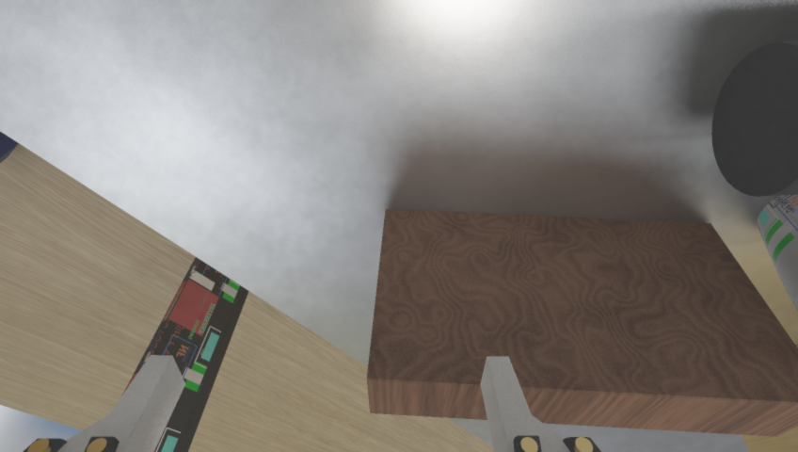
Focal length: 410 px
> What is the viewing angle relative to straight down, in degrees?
45 deg
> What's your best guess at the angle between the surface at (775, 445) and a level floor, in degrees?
90 deg
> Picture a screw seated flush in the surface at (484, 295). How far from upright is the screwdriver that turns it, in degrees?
90 deg
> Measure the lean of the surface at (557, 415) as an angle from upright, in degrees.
90 deg
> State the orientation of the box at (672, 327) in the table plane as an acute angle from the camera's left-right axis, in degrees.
1 deg
